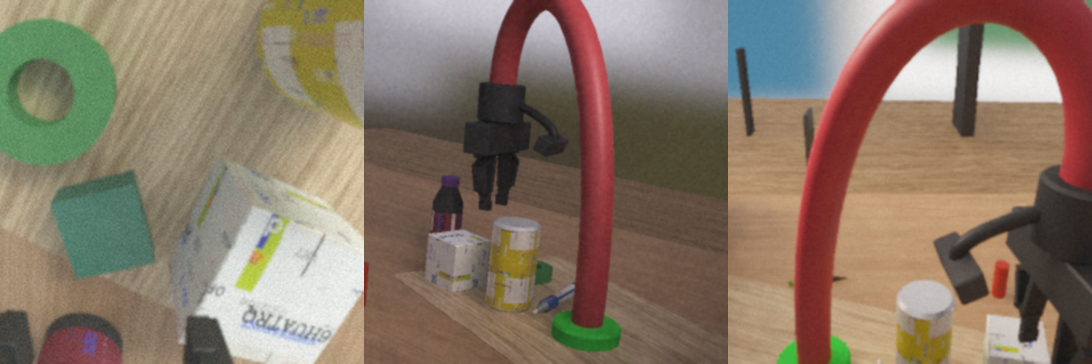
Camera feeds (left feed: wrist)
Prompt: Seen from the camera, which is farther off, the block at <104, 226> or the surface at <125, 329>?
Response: The surface at <125, 329>.

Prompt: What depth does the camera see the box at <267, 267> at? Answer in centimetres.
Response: 16.2 cm.

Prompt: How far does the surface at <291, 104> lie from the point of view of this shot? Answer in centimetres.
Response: 21.5 cm.

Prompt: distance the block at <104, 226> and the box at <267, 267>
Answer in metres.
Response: 0.082 m.

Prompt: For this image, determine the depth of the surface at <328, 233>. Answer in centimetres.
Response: 16.3 cm.

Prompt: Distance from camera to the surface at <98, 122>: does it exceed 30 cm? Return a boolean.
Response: False

